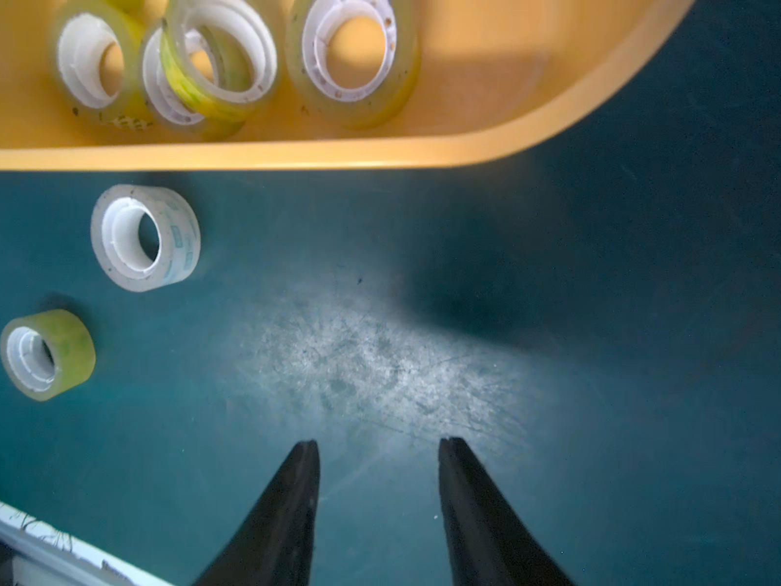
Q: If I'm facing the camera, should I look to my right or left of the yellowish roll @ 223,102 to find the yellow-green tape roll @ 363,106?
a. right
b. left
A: b. left
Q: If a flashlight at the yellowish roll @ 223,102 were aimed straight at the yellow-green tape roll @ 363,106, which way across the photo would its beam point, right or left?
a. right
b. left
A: a. right
